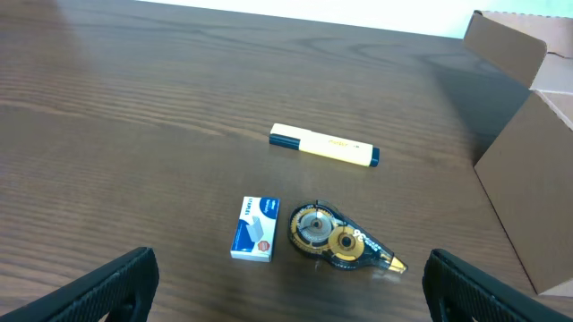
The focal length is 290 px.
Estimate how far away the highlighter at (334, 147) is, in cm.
30.3
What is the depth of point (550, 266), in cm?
21.1
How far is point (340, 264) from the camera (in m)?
0.223
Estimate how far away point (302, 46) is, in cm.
47.9
